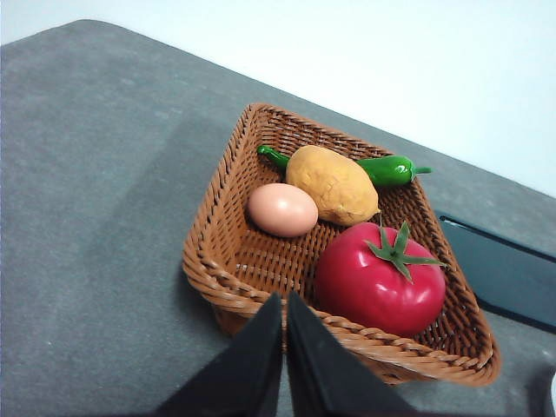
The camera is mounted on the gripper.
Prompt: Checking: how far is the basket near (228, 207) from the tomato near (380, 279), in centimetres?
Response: About 11.1 cm.

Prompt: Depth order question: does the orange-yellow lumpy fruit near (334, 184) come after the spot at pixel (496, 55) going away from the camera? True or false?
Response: false

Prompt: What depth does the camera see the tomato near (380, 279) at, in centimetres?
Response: 23.6 cm, roughly.

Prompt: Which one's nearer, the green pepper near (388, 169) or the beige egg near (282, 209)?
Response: The nearer one is the beige egg.

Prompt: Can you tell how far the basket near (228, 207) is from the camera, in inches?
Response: About 10.7 in.

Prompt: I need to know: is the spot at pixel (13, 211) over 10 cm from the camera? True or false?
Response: true

